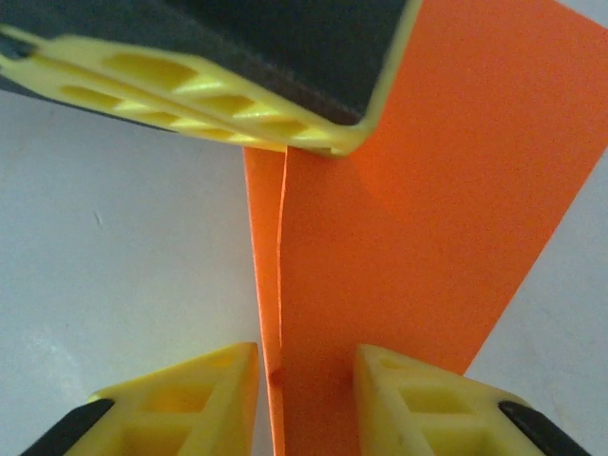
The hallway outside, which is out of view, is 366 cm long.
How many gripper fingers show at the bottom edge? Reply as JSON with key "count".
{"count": 2}
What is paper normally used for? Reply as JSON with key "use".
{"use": "writing, drawing or crafts"}
The folded paper at <427, 190>: how far in front of the fingers, along the direction the hand points (millimetres)?
around 35 millimeters
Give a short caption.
Robot gripper working over a sheet
Do I correct left or right to get aligned with the folded paper at <427, 190>?
right
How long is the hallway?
The hallway is 366 cm long.
